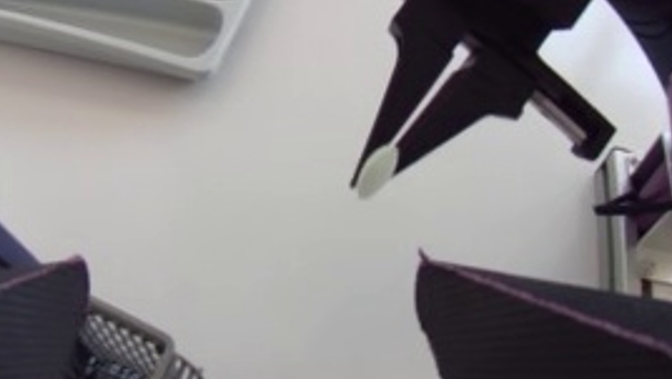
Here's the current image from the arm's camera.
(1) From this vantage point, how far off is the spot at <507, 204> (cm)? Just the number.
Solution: 43.9
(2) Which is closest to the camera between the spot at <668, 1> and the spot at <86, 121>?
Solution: spot at <86, 121>
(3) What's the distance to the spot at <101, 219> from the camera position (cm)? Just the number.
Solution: 39.4
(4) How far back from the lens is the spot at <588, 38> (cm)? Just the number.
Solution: 57.1
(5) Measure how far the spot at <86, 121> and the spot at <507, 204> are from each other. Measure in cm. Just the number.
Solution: 35.1
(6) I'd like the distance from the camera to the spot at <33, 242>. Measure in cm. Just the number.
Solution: 37.5
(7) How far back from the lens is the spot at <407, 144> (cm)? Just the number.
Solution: 24.6
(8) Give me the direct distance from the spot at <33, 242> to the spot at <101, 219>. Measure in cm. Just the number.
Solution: 5.5
